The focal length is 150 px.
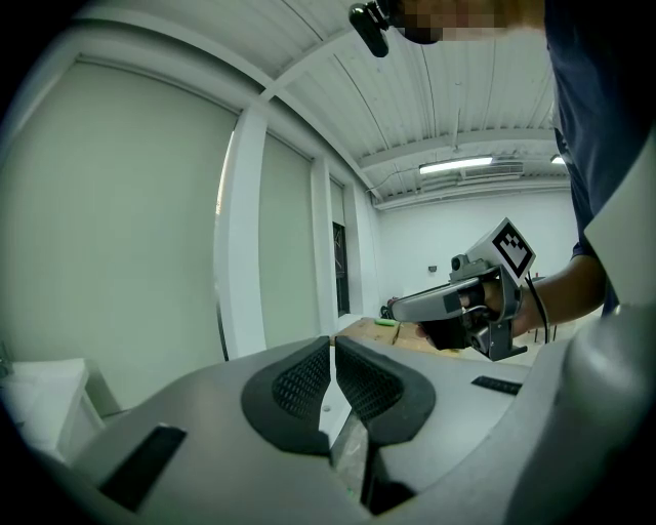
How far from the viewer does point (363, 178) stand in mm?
2351

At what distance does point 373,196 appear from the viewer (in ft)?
10.316

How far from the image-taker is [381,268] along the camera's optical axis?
3182 millimetres

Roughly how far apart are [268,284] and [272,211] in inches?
23.48

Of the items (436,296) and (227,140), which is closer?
(436,296)

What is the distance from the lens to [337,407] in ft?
2.870

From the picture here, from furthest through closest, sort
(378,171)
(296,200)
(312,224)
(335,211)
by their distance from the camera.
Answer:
(378,171) → (335,211) → (312,224) → (296,200)

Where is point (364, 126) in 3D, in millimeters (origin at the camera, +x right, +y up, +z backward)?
(415, 1643, -1483)

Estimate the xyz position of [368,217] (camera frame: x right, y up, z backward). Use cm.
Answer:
(70.8, 83.5, -273.1)

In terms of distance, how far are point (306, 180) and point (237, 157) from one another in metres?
0.900

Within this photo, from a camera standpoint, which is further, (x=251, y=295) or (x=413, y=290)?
(x=413, y=290)

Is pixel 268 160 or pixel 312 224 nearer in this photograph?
pixel 268 160

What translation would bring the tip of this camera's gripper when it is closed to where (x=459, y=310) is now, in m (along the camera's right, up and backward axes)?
(0.132, 0.003, -0.025)

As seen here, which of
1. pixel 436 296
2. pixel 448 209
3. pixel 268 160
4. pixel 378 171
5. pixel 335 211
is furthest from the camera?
pixel 448 209

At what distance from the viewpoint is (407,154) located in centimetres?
170.8

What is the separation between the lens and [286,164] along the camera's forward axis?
1355mm

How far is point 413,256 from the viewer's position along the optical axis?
3081 mm

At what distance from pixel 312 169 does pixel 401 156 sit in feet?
4.043

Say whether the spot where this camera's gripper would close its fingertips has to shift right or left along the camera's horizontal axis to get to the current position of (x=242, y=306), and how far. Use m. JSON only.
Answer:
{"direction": "left", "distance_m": 0.514}

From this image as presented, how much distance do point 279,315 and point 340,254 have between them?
1370mm

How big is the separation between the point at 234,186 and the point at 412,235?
329.8cm

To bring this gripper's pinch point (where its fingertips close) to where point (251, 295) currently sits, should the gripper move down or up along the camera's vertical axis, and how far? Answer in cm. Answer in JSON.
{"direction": "down", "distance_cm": 14.3}

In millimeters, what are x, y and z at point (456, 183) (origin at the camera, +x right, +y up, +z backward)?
(2441, 1552, -2299)

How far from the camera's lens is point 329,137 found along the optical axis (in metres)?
1.459

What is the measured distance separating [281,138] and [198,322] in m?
1.689

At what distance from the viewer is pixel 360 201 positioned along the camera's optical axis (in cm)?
247.8

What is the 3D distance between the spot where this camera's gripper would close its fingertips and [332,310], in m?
1.501
